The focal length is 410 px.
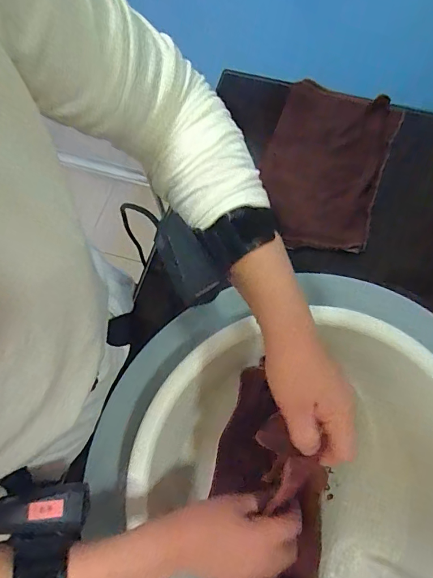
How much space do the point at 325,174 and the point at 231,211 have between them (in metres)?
0.31

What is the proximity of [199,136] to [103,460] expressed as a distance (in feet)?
1.13

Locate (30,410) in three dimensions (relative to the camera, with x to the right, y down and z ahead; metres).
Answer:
(-0.135, 0.090, 0.306)

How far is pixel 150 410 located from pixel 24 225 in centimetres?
25.3

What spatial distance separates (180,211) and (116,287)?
0.18m

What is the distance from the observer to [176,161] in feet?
1.03

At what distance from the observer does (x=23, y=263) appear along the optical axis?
0.843ft

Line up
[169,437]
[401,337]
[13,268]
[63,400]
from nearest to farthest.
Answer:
1. [13,268]
2. [63,400]
3. [401,337]
4. [169,437]

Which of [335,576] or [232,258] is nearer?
[232,258]

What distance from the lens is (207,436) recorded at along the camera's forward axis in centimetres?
51.4

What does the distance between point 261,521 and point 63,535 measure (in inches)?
6.33

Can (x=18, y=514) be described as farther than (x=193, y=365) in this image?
No

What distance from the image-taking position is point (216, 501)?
355 millimetres

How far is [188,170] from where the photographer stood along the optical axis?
12.36 inches

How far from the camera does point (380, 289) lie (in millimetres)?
502

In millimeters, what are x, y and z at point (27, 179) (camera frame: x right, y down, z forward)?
(-102, -59, 237)

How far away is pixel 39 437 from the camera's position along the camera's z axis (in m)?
0.32

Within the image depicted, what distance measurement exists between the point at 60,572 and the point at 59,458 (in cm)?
13.8

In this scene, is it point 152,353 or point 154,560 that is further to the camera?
point 152,353

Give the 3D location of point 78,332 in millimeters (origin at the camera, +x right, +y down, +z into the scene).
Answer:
(-109, 36, 333)

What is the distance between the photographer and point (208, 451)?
0.51 meters

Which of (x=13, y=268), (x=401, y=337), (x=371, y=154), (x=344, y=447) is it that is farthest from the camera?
(x=371, y=154)

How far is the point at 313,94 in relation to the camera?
0.62 meters
